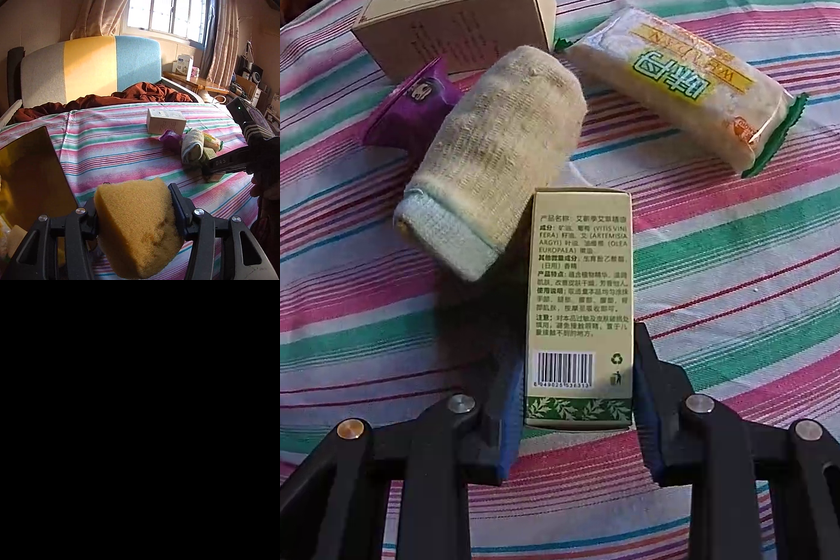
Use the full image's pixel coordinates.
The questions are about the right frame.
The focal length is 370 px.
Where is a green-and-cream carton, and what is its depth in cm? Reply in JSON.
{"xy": [580, 285], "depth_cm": 10.1}
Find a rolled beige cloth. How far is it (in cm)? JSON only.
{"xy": [496, 159], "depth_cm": 10.1}
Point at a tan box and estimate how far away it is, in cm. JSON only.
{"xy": [460, 2], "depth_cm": 13.4}
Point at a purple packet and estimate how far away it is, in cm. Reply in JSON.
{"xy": [412, 110], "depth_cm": 13.5}
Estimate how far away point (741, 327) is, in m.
0.12
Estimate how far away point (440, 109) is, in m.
0.14
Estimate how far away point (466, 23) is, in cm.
14.6
